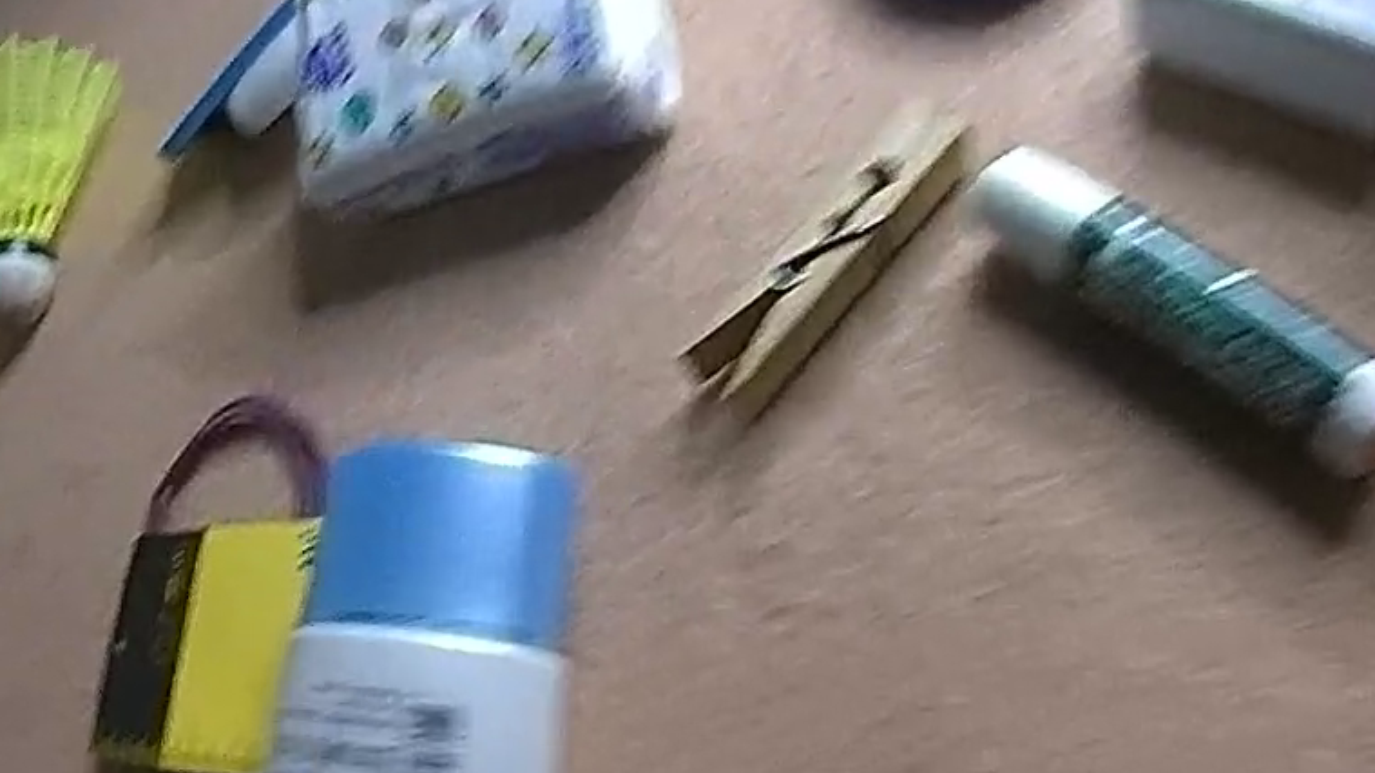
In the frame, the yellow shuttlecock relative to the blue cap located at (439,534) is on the left.
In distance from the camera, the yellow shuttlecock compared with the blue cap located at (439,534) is farther.
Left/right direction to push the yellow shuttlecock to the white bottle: right.
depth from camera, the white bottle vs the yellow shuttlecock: closer
